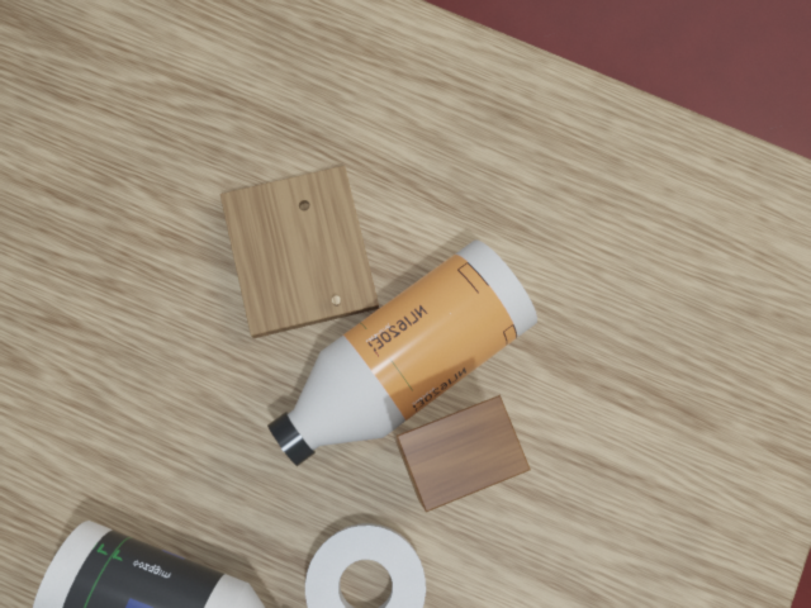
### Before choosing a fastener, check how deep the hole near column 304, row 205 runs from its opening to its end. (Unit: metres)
0.007

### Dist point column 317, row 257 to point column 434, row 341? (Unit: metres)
0.104

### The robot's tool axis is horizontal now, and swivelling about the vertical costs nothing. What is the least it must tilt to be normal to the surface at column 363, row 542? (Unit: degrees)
90

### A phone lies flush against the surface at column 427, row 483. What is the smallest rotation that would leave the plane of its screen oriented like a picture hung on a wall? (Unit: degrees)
90

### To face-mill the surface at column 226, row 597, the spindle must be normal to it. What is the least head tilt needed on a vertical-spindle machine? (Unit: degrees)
53

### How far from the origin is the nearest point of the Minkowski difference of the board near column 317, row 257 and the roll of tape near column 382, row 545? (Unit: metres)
0.126

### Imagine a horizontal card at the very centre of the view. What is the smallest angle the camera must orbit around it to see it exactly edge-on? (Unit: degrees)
80

